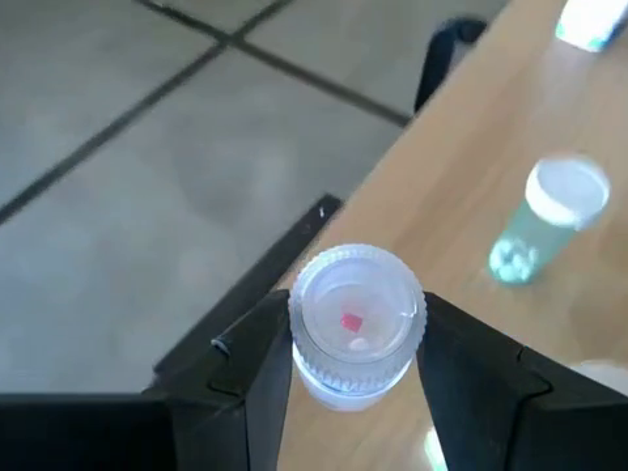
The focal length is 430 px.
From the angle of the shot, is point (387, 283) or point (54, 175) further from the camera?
point (54, 175)

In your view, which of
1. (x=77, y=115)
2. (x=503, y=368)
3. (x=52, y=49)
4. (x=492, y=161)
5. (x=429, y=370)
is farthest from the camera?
(x=52, y=49)

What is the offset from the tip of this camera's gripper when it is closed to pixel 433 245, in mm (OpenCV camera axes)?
(46, -15, 97)

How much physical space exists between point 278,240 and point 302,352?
4.117ft

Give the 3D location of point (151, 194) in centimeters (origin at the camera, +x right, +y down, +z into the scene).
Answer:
(-56.8, -14.4, 149.1)

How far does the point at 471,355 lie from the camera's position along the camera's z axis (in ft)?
0.238

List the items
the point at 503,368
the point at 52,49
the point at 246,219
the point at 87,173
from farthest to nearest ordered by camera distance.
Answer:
the point at 52,49 > the point at 87,173 > the point at 246,219 > the point at 503,368

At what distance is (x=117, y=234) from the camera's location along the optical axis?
1410 mm

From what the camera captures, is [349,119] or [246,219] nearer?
[246,219]

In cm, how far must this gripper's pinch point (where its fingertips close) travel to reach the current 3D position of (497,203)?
14.1

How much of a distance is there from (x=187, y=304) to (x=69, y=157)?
2.603 ft

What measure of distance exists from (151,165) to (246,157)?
0.349m

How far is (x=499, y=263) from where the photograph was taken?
19.1cm

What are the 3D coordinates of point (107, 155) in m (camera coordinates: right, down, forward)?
(-0.768, -0.300, 1.591)

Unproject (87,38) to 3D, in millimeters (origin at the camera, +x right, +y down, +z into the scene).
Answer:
(-1042, -905, 1959)

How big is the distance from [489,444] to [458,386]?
0.47 inches

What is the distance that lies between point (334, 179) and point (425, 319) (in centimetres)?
142.5

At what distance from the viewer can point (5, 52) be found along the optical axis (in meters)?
1.924

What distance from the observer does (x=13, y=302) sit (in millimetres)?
1301

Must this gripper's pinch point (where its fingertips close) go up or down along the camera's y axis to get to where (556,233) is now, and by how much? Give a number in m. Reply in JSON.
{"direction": "up", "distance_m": 0.021}

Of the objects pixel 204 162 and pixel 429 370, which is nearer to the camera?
pixel 429 370

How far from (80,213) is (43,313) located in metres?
0.357

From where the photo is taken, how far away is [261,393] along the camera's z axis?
65 mm

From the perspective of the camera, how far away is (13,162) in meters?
1.589

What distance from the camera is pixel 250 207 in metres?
1.449

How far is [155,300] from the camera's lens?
1.288 m

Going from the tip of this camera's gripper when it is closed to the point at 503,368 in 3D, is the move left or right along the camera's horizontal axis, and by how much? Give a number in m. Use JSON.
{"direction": "right", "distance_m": 0.018}
